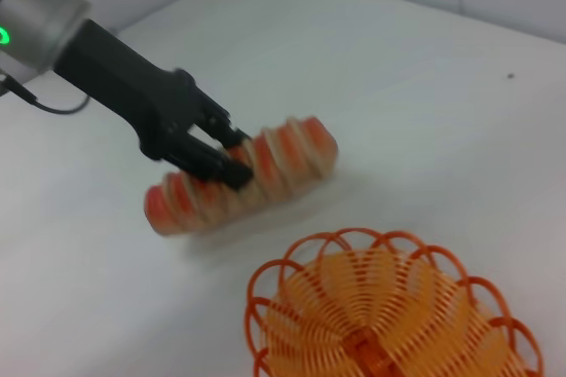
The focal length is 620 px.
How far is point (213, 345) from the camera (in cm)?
39.2
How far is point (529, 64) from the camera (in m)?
0.506
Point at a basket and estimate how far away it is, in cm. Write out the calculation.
Position in the image: (368, 322)
Endpoints: (246, 313), (510, 313)
Size in pixels = 510 - 246 = 264 px
Actual size: about 15.0 cm
Distance from the camera = focal length * actual size / size in pixels = 620 * 15.0 / 264 = 35.2 cm
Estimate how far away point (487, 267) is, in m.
0.368
